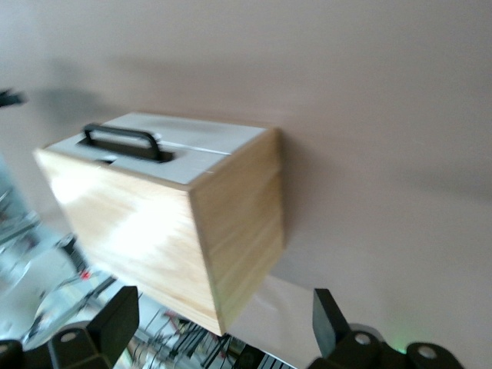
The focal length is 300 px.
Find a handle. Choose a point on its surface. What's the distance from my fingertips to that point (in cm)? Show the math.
Where the fingertips would meet: at (228, 294), depth: about 16.4 cm
Handle: at (152, 153), depth: about 39.3 cm
Forward = object depth - fingertip depth = 39.3 - 16.4 = 22.9 cm
Right of the fingertips: about -11.5 cm
Down from the fingertips: about -10.3 cm
Straight-line distance = sqrt(forward^2 + right^2 + down^2) = sqrt(22.9^2 + (-11.5)^2 + (-10.3)^2) = 27.6 cm
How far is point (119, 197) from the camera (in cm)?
40.4
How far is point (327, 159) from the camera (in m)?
0.437
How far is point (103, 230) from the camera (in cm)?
49.5
